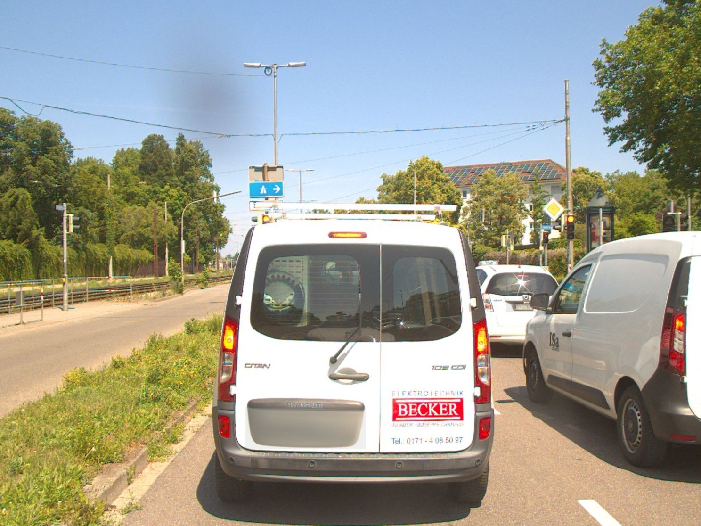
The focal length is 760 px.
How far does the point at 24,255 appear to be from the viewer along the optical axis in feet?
179

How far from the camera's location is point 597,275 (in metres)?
7.17

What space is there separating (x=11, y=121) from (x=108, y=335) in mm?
54701

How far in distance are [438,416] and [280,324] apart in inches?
43.3

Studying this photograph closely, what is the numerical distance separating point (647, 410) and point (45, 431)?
4.72 metres

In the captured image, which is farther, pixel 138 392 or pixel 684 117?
pixel 684 117

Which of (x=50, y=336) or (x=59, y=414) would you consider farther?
(x=50, y=336)

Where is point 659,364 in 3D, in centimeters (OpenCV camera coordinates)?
(228, 71, 561)

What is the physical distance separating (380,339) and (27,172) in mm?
69221

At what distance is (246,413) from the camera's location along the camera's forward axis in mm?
4421

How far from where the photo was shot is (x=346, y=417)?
4408mm

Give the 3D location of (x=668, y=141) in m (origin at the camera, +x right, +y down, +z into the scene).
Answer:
(19.23, -7.02, 45.98)

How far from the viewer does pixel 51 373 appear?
10831mm

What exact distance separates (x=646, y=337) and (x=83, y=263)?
225 ft

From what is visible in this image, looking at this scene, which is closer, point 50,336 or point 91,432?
point 91,432

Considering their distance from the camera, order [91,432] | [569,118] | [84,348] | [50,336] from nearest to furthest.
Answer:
[91,432], [84,348], [50,336], [569,118]

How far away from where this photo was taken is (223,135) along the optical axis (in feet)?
95.4

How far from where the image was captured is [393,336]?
4369mm

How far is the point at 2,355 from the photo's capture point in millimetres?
13529

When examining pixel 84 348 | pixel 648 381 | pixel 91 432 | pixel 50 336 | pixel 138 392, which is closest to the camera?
pixel 91 432

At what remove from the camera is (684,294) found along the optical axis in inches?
215

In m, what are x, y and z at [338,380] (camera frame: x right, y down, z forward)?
(-0.07, 0.64, 4.40)

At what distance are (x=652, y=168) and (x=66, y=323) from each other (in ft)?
119
